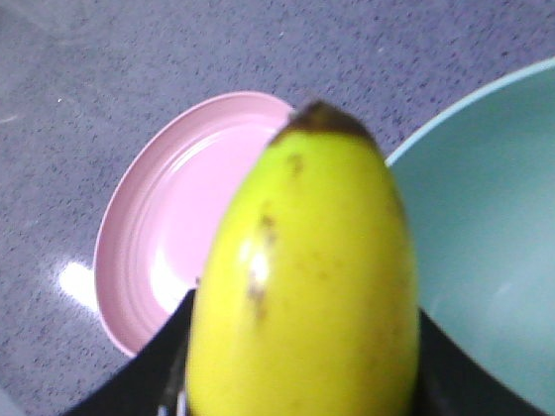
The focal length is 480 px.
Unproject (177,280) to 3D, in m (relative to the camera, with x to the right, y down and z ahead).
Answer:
(-0.072, 0.052, 0.352)

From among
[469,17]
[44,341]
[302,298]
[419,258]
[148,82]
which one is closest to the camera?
[302,298]

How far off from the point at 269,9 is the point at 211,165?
165mm

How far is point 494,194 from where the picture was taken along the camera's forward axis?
206 mm

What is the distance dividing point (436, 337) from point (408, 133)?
23.7 centimetres

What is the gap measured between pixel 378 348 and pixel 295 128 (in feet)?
0.116

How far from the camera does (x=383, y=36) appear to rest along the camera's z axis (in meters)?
0.350

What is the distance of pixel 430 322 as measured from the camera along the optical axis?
0.091m

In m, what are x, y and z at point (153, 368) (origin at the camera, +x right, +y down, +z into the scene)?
(-0.019, 0.024, 0.075)

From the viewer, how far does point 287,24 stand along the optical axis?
0.416 m

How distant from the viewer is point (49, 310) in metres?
0.423

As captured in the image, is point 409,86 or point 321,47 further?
point 321,47

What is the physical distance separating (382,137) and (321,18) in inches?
5.47

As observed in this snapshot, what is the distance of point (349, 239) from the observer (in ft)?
0.221

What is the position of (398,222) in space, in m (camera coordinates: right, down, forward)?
(0.019, 0.002, 0.075)

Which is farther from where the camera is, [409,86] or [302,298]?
[409,86]

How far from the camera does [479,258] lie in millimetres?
217

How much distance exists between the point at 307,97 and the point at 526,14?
0.151 meters

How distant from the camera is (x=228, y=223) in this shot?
75 mm

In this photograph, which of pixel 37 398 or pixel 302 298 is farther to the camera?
pixel 37 398

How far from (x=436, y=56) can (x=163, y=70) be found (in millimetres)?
285

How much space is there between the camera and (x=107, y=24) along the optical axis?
0.611m

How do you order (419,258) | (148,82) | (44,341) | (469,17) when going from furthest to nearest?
(148,82) → (44,341) → (469,17) → (419,258)
